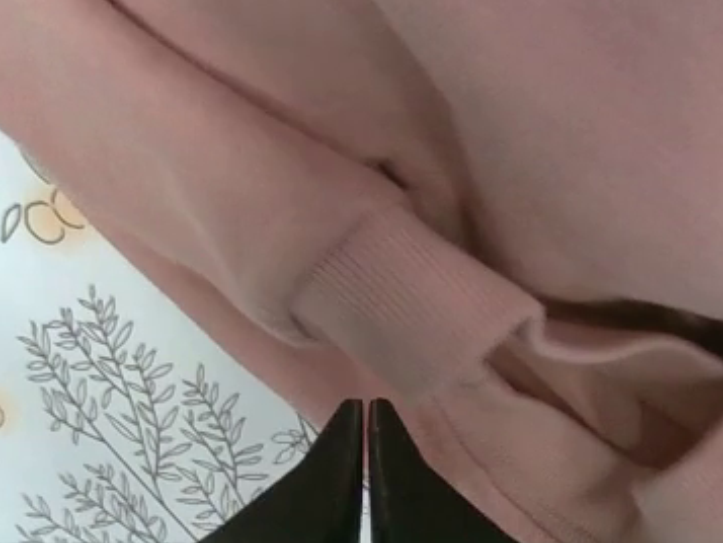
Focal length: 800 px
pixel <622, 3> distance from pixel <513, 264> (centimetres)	4.3
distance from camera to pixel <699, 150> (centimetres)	10.8
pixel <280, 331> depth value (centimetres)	13.4
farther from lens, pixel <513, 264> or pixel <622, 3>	pixel <513, 264>
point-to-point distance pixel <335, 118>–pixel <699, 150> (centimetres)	5.6
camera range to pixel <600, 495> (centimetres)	14.1
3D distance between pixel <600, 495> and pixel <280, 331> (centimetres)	6.5
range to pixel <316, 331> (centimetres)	13.0
